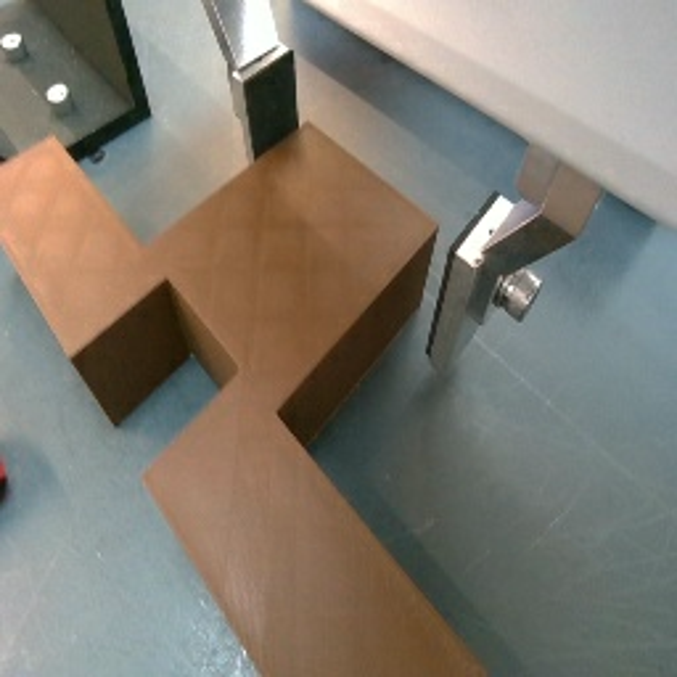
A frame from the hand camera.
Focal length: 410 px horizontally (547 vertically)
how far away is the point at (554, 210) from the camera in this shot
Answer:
The camera is 0.09 m from the point at (554, 210).
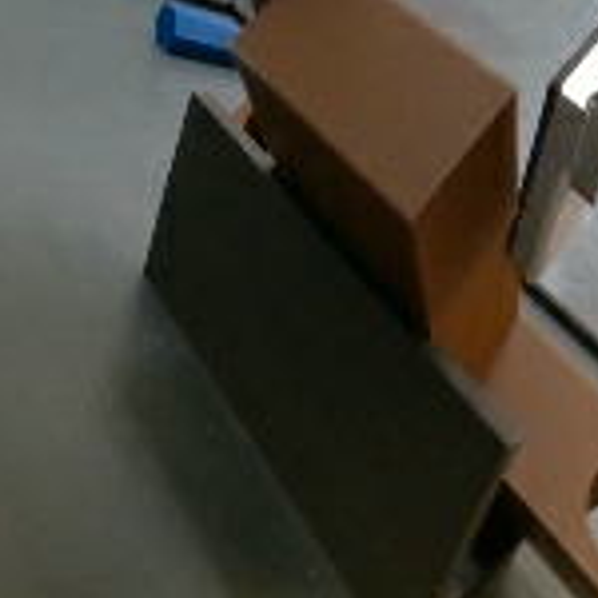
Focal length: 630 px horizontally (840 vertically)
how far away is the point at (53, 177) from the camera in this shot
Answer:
The camera is 0.22 m from the point at (53, 177).
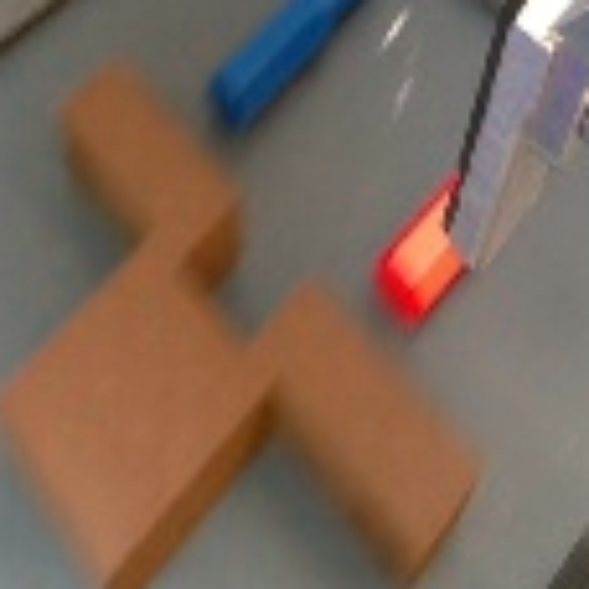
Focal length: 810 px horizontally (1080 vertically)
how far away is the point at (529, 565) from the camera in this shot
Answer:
The camera is 0.27 m from the point at (529, 565).
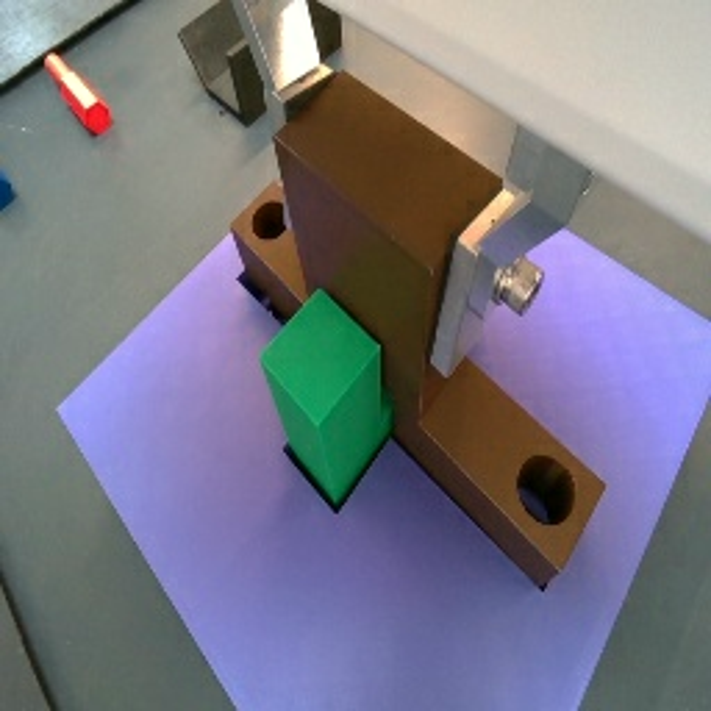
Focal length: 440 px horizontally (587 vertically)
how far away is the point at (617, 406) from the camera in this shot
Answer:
The camera is 0.19 m from the point at (617, 406).
